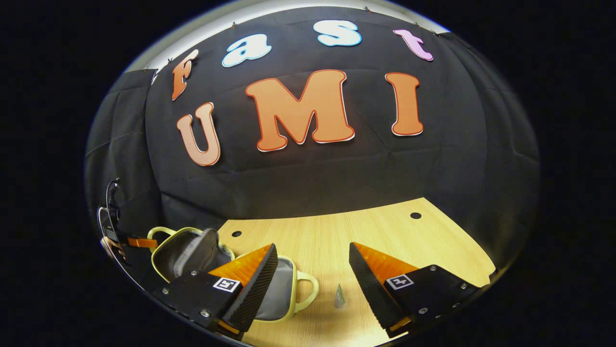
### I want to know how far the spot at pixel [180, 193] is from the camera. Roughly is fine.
approx. 70 cm

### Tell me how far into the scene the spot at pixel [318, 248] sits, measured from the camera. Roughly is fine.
approx. 53 cm

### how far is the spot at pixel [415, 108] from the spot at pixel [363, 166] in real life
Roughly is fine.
approx. 35 cm

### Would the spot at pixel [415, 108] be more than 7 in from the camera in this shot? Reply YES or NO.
YES

